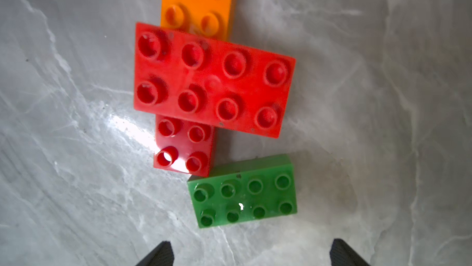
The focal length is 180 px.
Along the approach vector, what's the offset from the TCP to the small orange plastic brick seen at (199, 15)? (Unit: cm) No need to be exact.
Answer:
4 cm
how much sideways and how much vertical for the gripper to target the green brick seen at (246, 190)
(Unit: cm) No need to be exact.
Answer:
0 cm left; 2 cm up
What lateral and vertical jog brings the TCP onto the line toward the small orange plastic brick seen at (199, 15)? (Unit: cm) No need to be exact.
Answer:
2 cm left; 10 cm up
What is the distance between the camera and the green brick seen at (246, 190)? (Unit: cm) No need to be exact.
Answer:
11 cm
